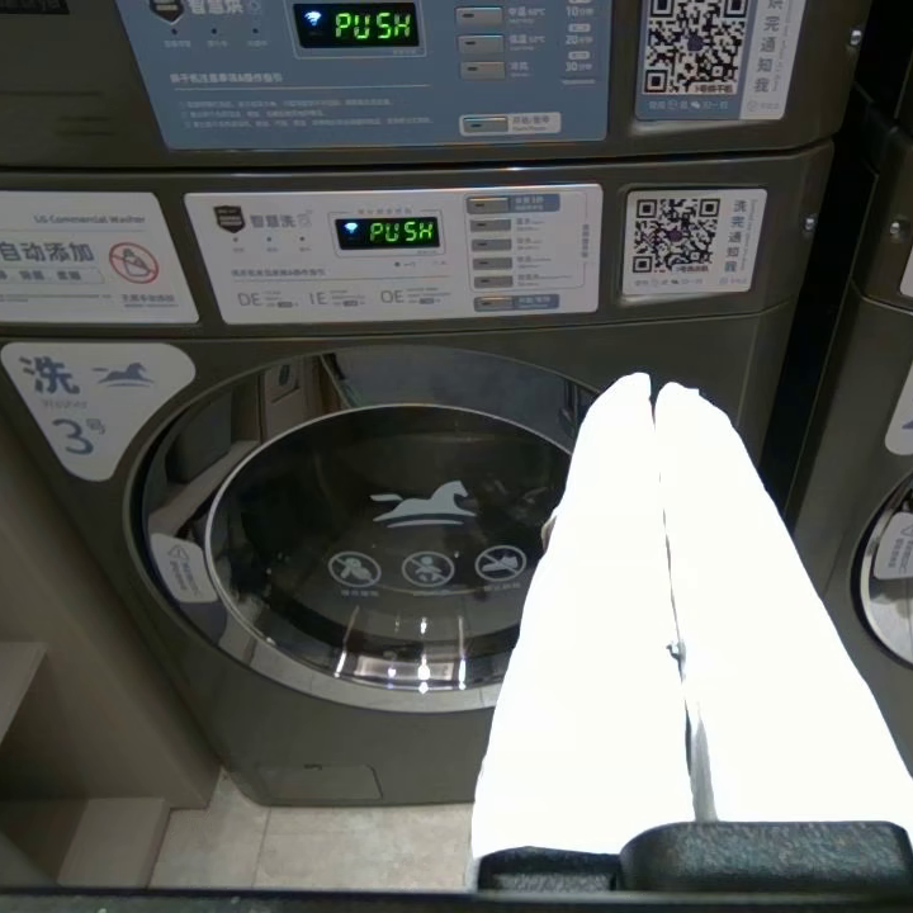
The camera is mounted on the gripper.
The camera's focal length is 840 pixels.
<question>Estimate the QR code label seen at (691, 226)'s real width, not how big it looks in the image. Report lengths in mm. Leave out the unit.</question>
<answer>100</answer>
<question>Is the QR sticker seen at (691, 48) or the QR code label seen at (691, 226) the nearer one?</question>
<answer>QR sticker</answer>
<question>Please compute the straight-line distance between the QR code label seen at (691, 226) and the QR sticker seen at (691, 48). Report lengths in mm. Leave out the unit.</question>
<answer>123</answer>
